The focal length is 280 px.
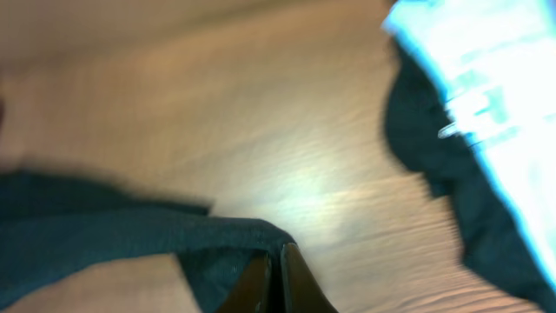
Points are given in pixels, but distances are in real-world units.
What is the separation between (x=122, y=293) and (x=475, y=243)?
511mm

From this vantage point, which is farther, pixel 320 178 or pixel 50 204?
pixel 50 204

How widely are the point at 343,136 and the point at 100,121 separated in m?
0.442

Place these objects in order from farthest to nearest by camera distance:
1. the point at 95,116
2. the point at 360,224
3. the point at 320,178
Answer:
the point at 95,116
the point at 320,178
the point at 360,224

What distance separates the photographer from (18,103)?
0.554 m

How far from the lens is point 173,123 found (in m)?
0.501

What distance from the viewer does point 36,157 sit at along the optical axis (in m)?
0.513

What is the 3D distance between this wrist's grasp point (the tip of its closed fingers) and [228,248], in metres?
0.341

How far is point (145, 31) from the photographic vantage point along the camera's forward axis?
54.1 centimetres

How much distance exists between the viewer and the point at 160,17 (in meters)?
0.516

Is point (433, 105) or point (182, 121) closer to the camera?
point (433, 105)

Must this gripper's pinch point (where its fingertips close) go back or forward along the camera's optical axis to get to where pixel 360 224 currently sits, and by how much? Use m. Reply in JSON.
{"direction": "forward", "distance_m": 0.321}

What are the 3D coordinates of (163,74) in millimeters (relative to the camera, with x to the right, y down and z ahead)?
(-212, -154, 534)

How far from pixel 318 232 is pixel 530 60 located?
42.8cm

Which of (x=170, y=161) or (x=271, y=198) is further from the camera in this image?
(x=170, y=161)

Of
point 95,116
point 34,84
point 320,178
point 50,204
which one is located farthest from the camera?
point 34,84

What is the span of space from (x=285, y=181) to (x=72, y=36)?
47.5cm

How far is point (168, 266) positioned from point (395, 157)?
0.387 m

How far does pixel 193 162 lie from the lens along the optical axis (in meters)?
0.475

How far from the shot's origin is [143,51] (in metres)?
0.555

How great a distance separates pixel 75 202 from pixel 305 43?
491 millimetres

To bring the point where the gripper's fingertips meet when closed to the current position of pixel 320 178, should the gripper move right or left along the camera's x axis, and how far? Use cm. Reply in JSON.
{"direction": "right", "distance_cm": 7.0}

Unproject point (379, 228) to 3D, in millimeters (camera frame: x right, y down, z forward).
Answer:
(152, 107, 412)

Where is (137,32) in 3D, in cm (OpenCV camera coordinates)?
(-26.6, -23.7, 54.0)

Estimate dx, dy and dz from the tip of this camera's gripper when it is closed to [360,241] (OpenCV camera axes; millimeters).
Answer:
(125, 90, 315)

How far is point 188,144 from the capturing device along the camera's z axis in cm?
48.6

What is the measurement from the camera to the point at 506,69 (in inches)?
17.21
